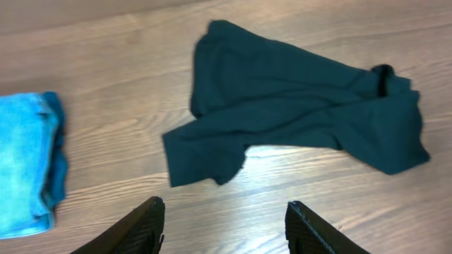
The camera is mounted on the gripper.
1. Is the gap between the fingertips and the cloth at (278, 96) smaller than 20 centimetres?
No.
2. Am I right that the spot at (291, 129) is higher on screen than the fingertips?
Yes.
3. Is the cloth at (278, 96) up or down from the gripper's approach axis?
Down.
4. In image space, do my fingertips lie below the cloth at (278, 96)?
Yes.
